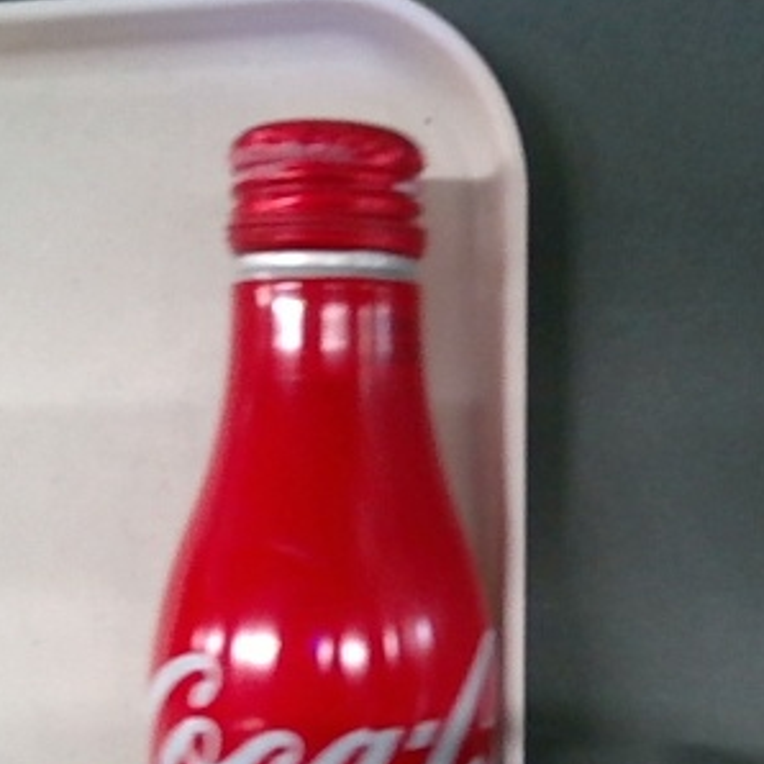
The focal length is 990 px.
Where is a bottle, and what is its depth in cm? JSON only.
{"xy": [324, 690], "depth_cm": 12.7}
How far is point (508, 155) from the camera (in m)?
0.162
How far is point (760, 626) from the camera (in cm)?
17.0
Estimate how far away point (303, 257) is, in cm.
13.3
